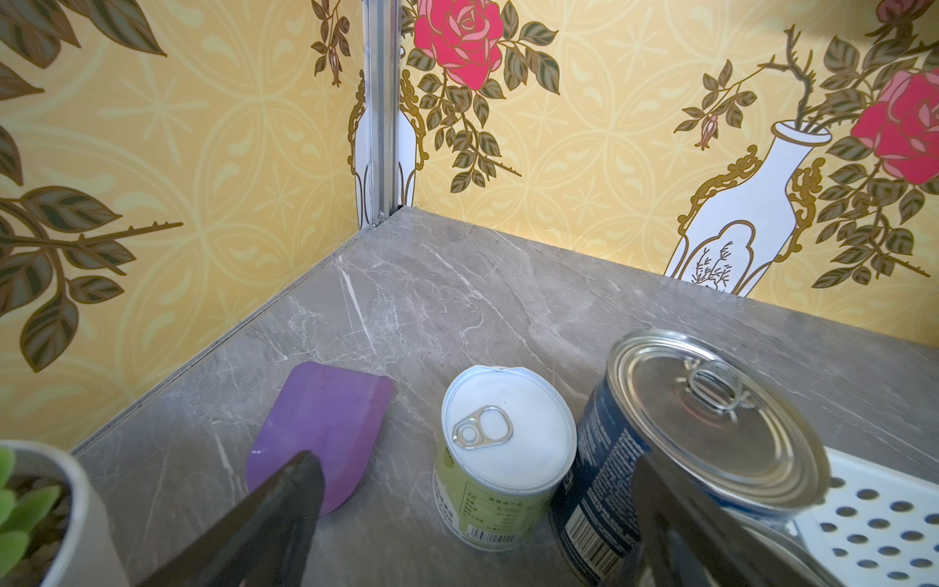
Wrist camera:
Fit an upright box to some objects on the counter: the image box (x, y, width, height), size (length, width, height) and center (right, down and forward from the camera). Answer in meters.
- small green white can: [434, 366, 143, 186]; [0.072, 0.070, 0.062]; [0.017, 0.092, 0.199] m

